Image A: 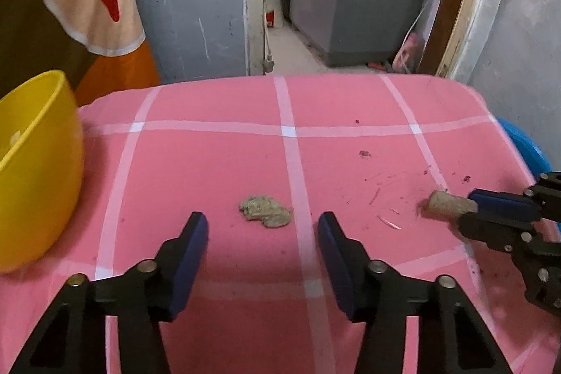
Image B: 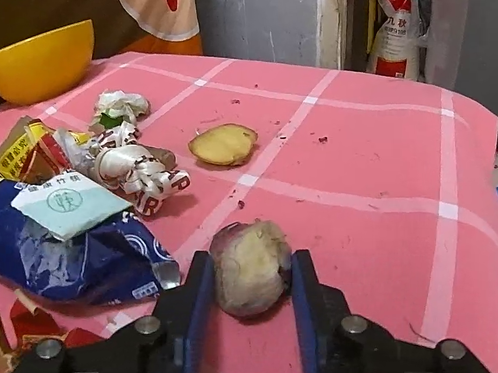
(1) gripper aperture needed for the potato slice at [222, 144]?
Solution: Roughly 4.0 cm
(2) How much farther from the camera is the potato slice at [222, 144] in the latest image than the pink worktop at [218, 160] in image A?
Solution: 4.2 cm
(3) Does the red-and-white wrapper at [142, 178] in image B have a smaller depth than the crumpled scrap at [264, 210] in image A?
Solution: No
